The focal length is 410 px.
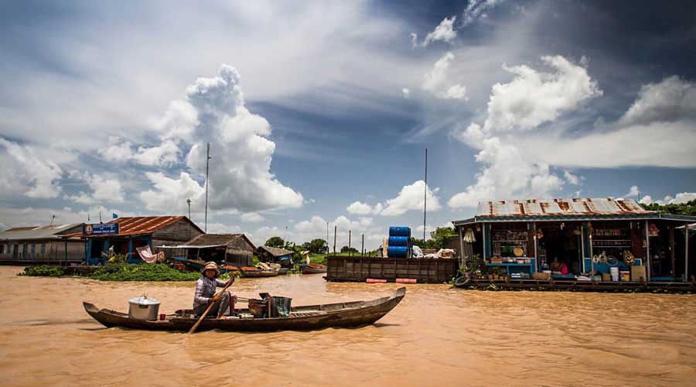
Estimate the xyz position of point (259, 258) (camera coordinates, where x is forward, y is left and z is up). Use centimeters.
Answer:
(3891, 849, -619)

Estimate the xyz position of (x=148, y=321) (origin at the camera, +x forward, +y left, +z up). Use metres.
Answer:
(7.86, 3.86, -2.48)

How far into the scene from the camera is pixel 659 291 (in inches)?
596

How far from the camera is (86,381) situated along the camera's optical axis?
198 inches

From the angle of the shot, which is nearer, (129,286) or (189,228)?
(129,286)

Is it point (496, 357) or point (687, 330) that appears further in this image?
point (687, 330)

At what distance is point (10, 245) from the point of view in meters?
40.2

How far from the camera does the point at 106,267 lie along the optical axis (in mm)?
24375

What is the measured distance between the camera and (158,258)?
2825 centimetres

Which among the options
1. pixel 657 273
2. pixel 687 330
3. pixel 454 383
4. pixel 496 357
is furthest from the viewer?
pixel 657 273

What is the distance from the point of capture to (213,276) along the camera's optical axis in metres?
8.29

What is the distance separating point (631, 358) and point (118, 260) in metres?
28.5

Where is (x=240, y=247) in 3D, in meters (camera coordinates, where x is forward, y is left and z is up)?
(31.52, 8.38, -4.17)

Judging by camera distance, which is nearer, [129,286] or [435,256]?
[129,286]

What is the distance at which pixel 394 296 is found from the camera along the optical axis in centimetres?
827

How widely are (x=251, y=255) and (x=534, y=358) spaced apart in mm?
29836

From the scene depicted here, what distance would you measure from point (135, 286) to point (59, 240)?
876 inches

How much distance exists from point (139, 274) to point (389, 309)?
63.3ft

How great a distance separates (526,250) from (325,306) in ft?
38.0

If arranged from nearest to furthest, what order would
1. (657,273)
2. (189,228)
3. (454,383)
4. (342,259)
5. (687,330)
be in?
(454,383), (687,330), (657,273), (342,259), (189,228)

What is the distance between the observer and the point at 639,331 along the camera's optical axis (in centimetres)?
806

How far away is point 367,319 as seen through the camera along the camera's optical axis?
8.27 m

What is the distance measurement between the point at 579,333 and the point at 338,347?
16.0ft
